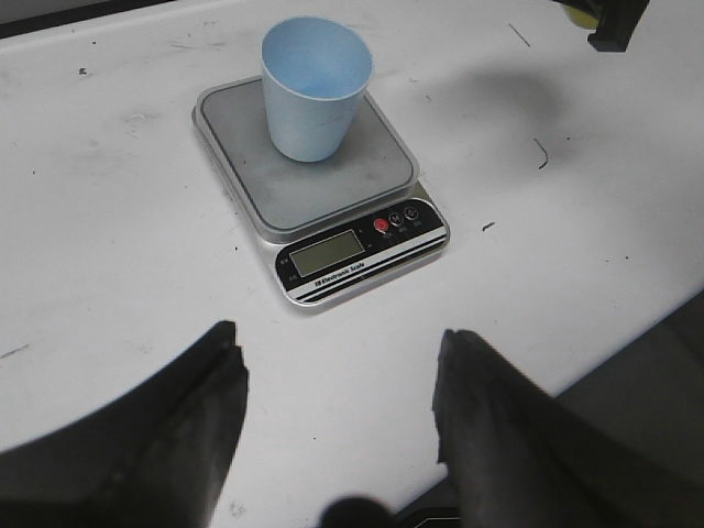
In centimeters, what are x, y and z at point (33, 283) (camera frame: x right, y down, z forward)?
(-22.0, 3.0, 37.4)

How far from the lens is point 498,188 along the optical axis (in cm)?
49.0

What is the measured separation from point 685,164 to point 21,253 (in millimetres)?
600

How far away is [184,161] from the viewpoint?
0.445 meters

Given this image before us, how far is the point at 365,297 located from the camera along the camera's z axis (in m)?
0.412

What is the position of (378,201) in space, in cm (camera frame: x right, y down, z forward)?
(2.0, -3.0, 42.3)

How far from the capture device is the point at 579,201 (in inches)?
19.70

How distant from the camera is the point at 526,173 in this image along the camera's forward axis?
0.506 m

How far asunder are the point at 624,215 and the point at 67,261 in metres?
0.469

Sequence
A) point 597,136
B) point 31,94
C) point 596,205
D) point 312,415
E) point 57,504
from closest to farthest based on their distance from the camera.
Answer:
point 57,504
point 312,415
point 31,94
point 596,205
point 597,136

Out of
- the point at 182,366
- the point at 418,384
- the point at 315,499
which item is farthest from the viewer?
the point at 418,384

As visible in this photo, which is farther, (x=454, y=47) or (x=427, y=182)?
(x=454, y=47)

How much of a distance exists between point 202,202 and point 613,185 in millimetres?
379

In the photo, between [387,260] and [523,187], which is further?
[523,187]

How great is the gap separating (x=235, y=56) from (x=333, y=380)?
31.8 cm

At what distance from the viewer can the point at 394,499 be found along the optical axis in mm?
346

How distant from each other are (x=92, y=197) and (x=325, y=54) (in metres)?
0.206

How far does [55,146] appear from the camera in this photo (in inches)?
16.92

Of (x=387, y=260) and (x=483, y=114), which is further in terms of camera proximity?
(x=483, y=114)

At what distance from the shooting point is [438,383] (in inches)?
4.75

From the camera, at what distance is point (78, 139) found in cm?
43.7

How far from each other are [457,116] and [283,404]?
319 millimetres

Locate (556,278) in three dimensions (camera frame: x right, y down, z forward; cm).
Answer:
(17.0, 3.3, 45.3)
